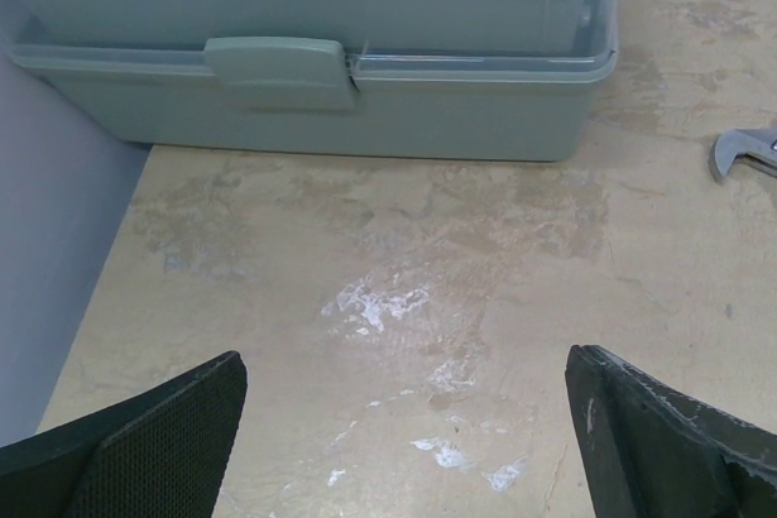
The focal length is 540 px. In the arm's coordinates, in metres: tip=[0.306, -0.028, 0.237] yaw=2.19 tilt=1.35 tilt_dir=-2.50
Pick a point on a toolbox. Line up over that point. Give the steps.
Toolbox: pixel (399, 57)
Spot straight below the gripper: (456, 472)
Gap right in the picture ≈ -0.027 m
Gap up in the picture ≈ 0.231 m
Picture right, in the arm's axes = (cos(yaw), sin(yaw)) = (cos(2.19), sin(2.19)) = (-0.580, 0.814)
Picture up, in the arm's axes = (-sin(yaw), cos(yaw)) = (-0.814, -0.580)
Move = gap right · picture right + gap up · picture up = -0.027 · (-0.580, 0.814) + 0.231 · (-0.814, -0.580) = (-0.172, -0.156) m
Goal = tip + move = (0.306, -0.028) + (-0.172, -0.156) = (0.134, -0.184) m
Length of the move = √((-0.172)² + (-0.156)²) = 0.232 m
Lined up already (within 0.02 m)? 0.232 ≥ 0.02, so no
